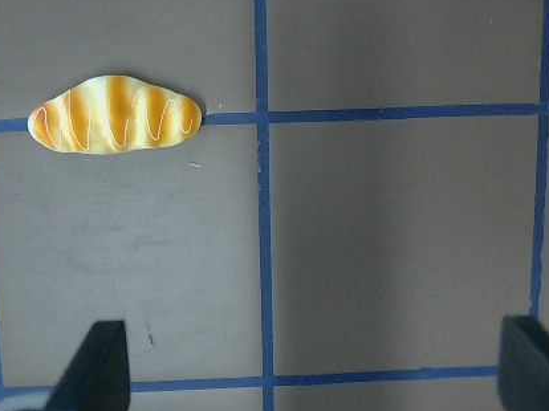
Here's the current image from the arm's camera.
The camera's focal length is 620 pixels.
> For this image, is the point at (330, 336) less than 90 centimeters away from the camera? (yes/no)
Yes.
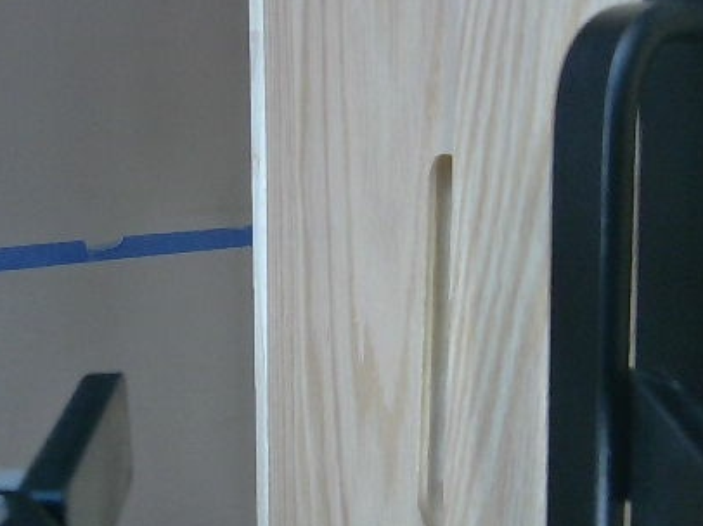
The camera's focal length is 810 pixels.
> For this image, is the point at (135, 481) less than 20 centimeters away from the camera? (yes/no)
No.
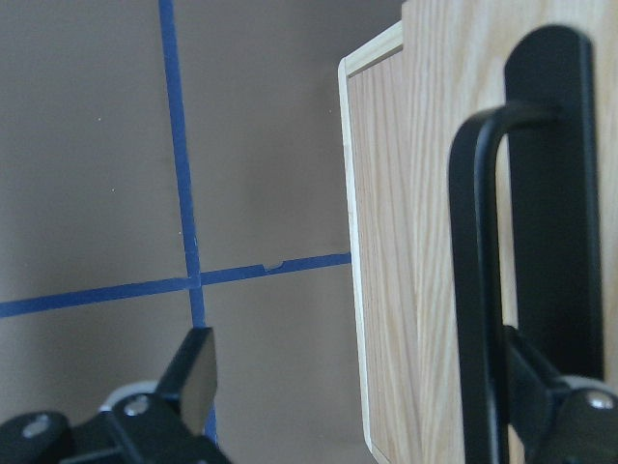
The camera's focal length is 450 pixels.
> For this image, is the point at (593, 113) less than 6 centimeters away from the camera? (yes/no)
No.
